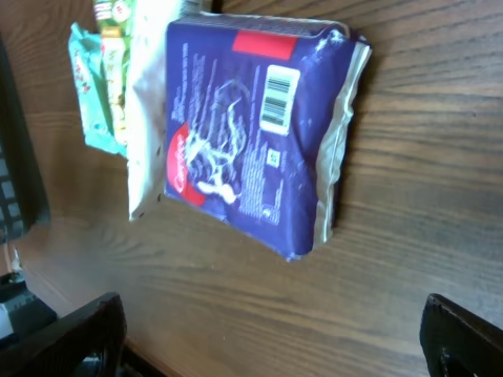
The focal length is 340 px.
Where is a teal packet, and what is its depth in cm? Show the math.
Location: (83, 41)
Opposite edges: (78, 25), (107, 151)
Apparent size = sqrt((107 - 78)^2 + (151 - 25)^2) = 129 px
Physical size: about 13.1 cm
Distance = focal length * physical size / apparent size = 340 * 13.1 / 129 = 34.5 cm
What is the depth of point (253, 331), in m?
0.33
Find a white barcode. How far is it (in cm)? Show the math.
Location: (281, 79)
Opposite edges: (271, 131), (284, 68)
Apparent size = sqrt((284 - 271)^2 + (131 - 68)^2) = 64 px
Physical size: about 3.3 cm
Distance = focal length * physical size / apparent size = 340 * 3.3 / 64 = 17.5 cm
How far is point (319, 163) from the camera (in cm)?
19.3
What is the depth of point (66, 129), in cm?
47.1
